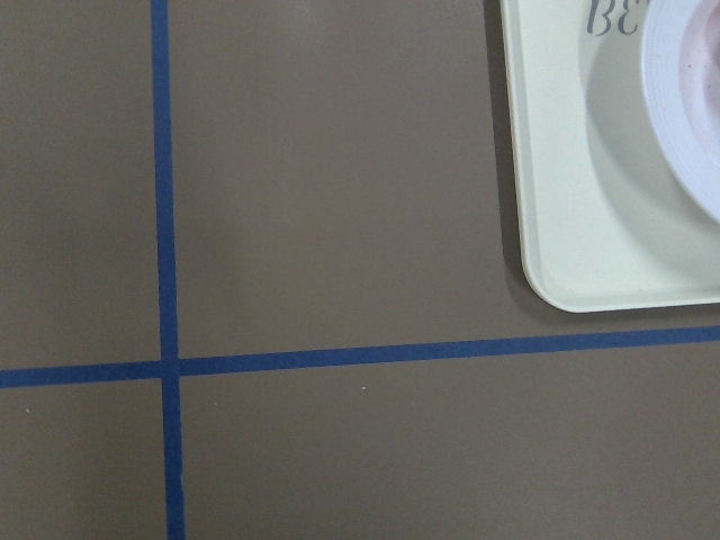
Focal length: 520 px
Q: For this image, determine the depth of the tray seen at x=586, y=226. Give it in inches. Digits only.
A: 13.2
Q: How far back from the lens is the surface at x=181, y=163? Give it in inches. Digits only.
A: 12.4
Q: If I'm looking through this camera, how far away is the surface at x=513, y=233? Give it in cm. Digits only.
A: 33.1
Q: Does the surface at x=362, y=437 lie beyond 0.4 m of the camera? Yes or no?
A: no
